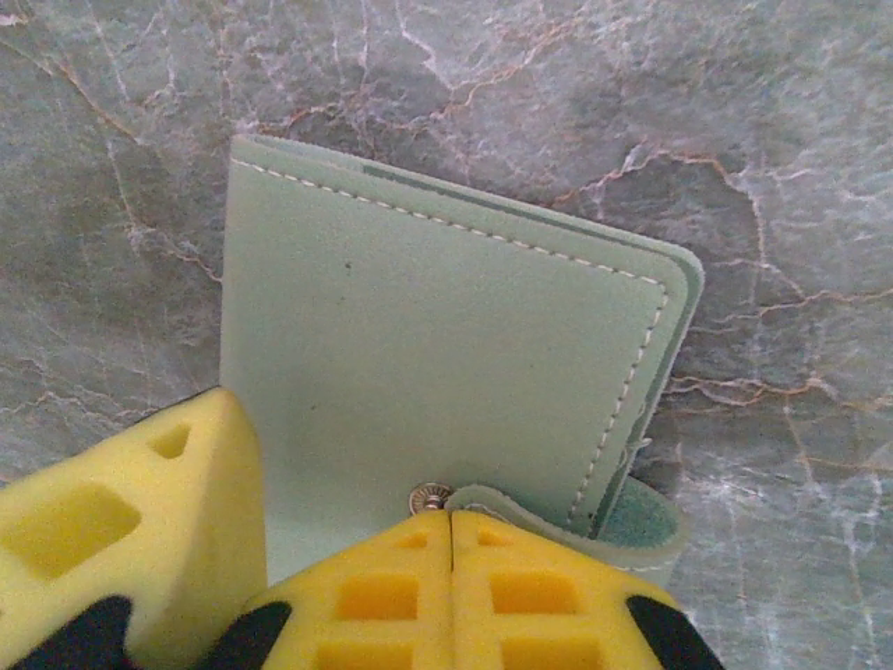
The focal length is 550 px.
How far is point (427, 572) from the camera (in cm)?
7.0
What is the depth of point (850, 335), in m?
0.079
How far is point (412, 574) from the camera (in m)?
0.071
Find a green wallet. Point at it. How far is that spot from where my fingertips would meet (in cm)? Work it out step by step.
Where the fingertips would meet: pixel (454, 535), depth: about 9.3 cm
Green wallet: pixel (426, 328), depth: about 8.6 cm
Ahead = object depth - fingertip depth = 8.6 - 9.3 = -0.7 cm
Right of the fingertips: about -0.4 cm
Down from the fingertips: about -3.5 cm
Straight-line distance = sqrt(ahead^2 + right^2 + down^2) = sqrt((-0.7)^2 + (-0.4)^2 + (-3.5)^2) = 3.6 cm
